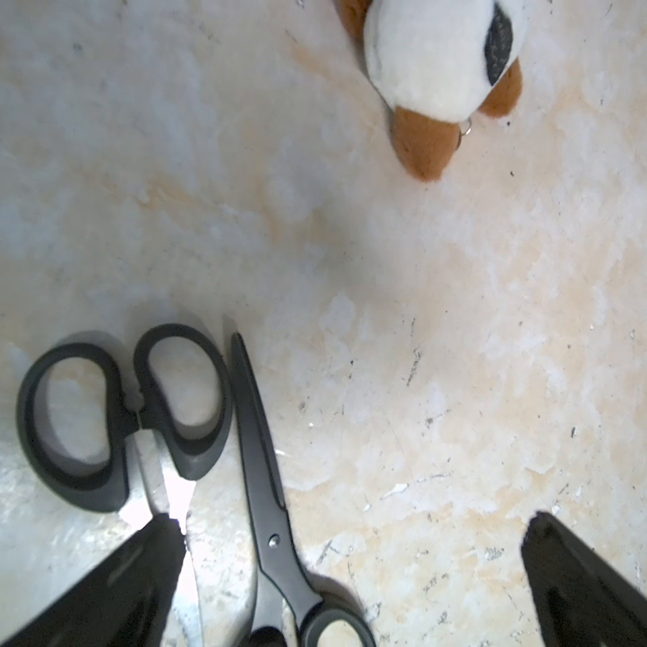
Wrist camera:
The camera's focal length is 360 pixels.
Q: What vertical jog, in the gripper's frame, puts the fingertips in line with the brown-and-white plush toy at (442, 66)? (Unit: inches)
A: It's 4.2 inches up.
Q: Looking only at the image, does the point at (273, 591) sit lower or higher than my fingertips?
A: In the image, the point at (273, 591) appears lower than the fingertips.
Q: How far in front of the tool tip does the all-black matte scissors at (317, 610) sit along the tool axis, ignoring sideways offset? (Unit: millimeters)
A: That'd be 19 millimeters.
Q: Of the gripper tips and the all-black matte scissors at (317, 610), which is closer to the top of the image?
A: The gripper tips are nearer the top of the image than the all-black matte scissors at (317, 610).
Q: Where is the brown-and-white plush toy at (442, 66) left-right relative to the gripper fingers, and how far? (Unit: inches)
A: About 1.1 inches right.
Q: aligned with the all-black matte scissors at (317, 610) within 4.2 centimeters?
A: no
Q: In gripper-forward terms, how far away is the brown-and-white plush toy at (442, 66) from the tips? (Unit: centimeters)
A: The brown-and-white plush toy at (442, 66): 9.1 centimeters.
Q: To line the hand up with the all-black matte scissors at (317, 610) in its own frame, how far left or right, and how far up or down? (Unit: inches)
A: The gripper should go 0.7 inches left and 2.9 inches down.
